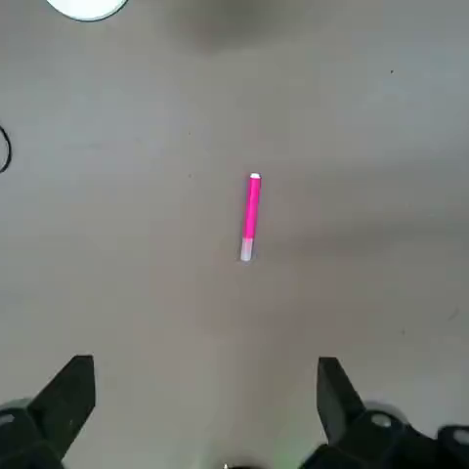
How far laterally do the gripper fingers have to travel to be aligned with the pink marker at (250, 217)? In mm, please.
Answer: Looks like 34 mm right.
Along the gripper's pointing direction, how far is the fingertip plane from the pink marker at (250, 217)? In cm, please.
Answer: Approx. 41.4 cm.
